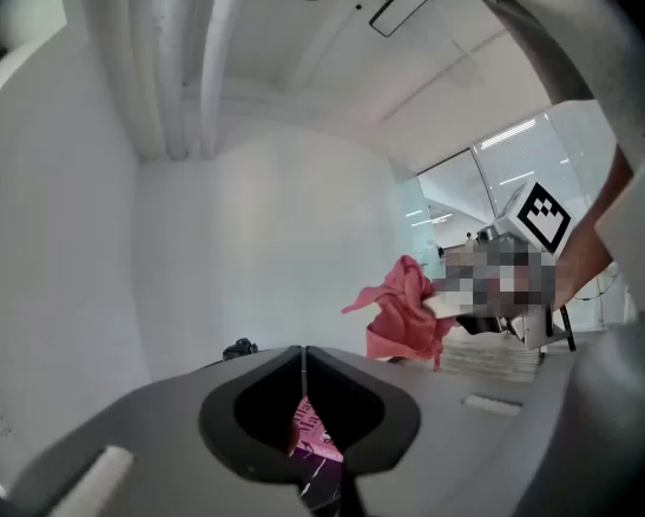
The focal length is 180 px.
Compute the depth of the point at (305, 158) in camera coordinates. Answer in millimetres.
about 1578 mm
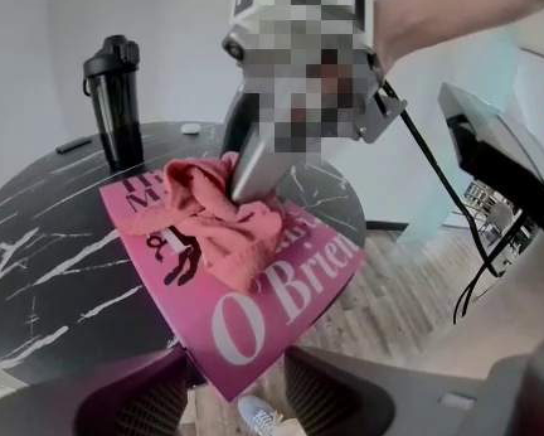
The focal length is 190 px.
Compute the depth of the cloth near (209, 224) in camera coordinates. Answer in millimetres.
about 123 mm
